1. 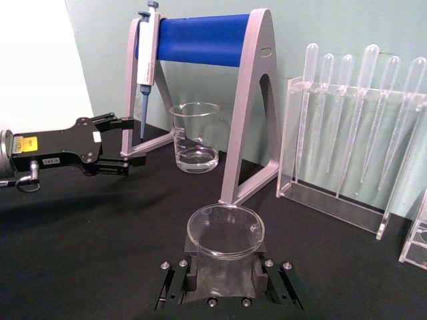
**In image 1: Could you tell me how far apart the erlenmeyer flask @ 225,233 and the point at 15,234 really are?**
35 centimetres.

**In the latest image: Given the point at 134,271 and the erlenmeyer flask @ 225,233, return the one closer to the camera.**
The erlenmeyer flask @ 225,233.

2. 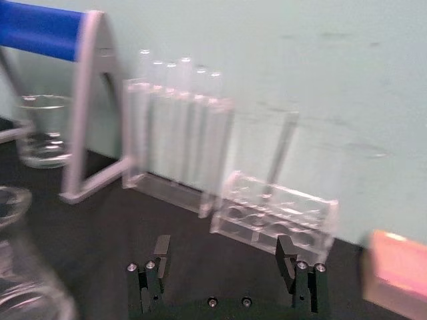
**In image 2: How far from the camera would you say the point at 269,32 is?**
35 centimetres.

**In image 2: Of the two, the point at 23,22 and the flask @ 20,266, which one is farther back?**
The point at 23,22.

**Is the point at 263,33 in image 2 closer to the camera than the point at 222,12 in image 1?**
Yes.

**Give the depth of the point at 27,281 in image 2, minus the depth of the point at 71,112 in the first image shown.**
-69 centimetres.

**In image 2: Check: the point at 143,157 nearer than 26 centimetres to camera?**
No.

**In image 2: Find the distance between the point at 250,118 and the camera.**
40 centimetres.

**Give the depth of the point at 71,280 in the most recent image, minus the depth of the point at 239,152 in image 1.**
-8 centimetres.

